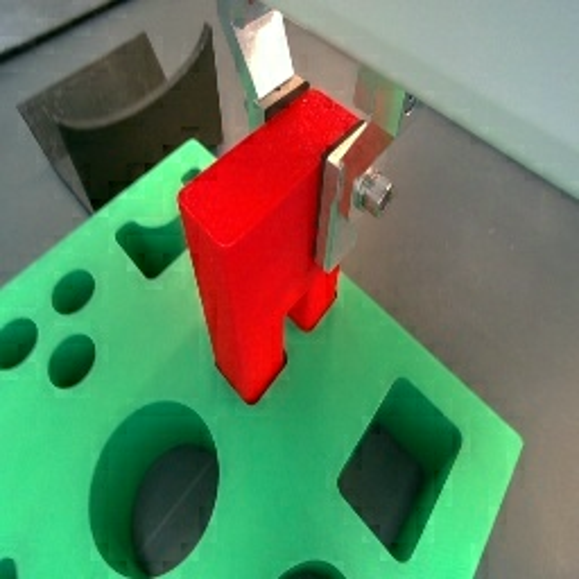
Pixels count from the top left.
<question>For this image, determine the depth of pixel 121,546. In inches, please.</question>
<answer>6.4</answer>
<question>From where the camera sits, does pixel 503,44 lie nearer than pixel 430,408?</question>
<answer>yes</answer>
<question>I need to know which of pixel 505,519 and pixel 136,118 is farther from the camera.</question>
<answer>pixel 136,118</answer>
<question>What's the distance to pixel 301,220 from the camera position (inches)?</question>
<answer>4.9</answer>
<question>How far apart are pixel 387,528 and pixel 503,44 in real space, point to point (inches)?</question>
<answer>7.0</answer>
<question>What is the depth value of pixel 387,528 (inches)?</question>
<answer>7.3</answer>
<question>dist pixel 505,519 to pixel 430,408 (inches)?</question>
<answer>2.9</answer>
